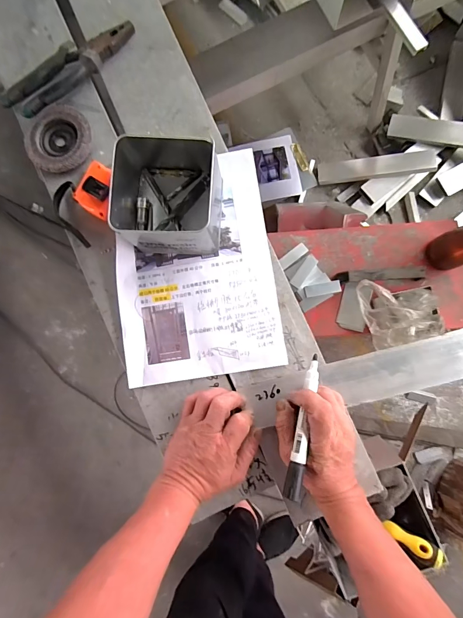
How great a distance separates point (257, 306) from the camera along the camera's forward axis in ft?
1.443

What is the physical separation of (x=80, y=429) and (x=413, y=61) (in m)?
1.654

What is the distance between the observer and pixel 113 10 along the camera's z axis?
49.3 cm

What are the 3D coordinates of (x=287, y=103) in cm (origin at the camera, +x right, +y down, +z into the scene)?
(19.5, -71.6, 117.1)

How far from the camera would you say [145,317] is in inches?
17.74

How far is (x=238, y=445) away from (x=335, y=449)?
0.106 metres

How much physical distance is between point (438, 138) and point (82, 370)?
139.3 cm

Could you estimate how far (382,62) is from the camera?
3.050 ft

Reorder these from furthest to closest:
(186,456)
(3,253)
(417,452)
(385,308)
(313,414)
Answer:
(3,253)
(417,452)
(385,308)
(186,456)
(313,414)

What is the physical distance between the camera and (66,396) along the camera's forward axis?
3.653 ft

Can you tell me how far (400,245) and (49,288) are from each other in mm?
1103

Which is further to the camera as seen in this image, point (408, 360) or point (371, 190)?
point (371, 190)

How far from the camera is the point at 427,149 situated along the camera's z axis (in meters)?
1.085

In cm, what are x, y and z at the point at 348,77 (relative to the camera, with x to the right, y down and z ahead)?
(40.2, -79.0, 115.4)

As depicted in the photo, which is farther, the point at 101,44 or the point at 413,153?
the point at 413,153

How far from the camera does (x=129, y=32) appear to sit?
481mm

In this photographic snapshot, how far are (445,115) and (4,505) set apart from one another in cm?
192.8

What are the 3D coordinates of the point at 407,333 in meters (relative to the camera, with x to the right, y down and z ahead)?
(0.322, 0.046, 0.614)

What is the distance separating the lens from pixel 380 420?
103.6 centimetres

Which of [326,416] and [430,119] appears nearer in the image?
[326,416]

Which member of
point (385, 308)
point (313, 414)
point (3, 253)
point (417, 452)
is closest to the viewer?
point (313, 414)

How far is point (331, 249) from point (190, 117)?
0.439 meters

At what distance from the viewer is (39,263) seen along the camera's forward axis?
3.883 ft
